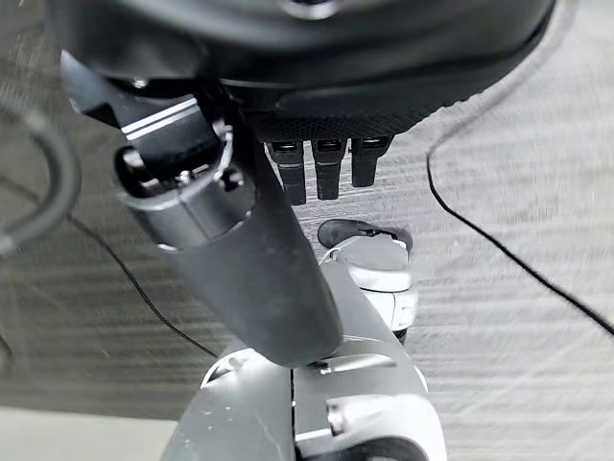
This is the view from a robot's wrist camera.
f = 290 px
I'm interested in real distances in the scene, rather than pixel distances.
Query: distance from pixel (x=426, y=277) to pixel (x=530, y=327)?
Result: 232 mm
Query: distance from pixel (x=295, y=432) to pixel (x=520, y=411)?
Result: 766 mm
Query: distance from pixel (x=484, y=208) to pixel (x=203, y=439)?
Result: 637 mm
